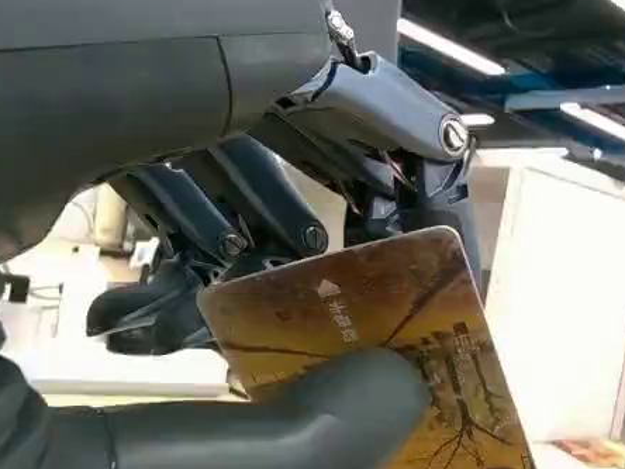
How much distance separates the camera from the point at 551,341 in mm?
488

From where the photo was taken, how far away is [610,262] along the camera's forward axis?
1.674 feet

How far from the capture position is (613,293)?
1.694ft

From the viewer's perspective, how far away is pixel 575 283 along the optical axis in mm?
494

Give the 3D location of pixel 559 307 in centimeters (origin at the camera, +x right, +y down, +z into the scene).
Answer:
(21.1, 6.3, 48.9)

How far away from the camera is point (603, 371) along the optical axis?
1.701ft

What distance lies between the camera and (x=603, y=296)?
51.0 centimetres

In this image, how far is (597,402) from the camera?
0.520 metres

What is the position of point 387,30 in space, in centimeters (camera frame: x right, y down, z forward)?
(7.3, -19.3, 57.2)

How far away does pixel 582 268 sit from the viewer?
0.497 meters

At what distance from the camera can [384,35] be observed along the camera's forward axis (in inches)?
22.64
